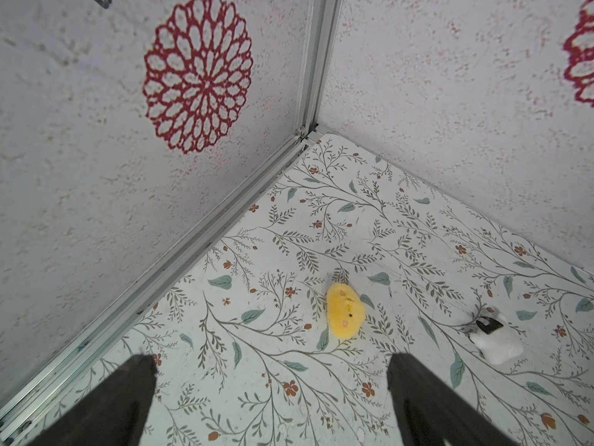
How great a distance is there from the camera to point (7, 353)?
0.27 m

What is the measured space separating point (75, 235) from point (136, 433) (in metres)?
0.27

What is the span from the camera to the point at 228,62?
327mm

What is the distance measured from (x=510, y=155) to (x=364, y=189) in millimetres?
216

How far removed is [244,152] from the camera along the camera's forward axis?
45.7 cm

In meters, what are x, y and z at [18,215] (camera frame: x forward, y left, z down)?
(0.211, 0.247, -0.006)

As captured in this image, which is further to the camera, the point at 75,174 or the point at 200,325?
the point at 200,325

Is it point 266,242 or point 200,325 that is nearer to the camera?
point 200,325

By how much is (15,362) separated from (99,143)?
0.27m

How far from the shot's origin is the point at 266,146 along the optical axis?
515 mm

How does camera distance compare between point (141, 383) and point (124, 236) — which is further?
point (124, 236)

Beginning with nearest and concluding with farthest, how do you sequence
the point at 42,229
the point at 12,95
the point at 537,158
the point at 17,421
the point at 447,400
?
the point at 447,400, the point at 12,95, the point at 42,229, the point at 17,421, the point at 537,158

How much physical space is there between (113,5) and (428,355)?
18.25 inches

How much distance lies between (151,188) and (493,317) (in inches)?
18.52

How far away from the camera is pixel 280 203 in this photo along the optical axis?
428 mm

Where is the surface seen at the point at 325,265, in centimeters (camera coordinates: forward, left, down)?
(38.0, -3.9, 5.8)

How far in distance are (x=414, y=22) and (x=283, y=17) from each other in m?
0.19

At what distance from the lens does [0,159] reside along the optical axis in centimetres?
18.2

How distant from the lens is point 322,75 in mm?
503

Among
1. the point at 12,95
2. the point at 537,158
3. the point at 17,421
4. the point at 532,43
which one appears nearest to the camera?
the point at 12,95

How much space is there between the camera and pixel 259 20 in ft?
1.10

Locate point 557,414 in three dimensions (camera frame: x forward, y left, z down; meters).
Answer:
(0.319, -0.293, 0.202)

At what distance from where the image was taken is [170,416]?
0.887 ft
